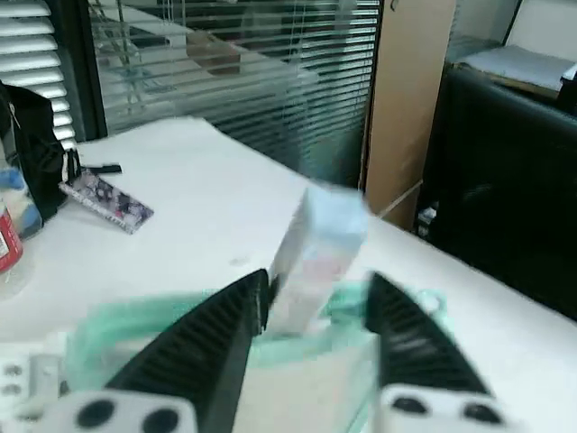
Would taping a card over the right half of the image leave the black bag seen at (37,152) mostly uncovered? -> Yes
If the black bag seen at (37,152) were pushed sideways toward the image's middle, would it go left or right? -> Right
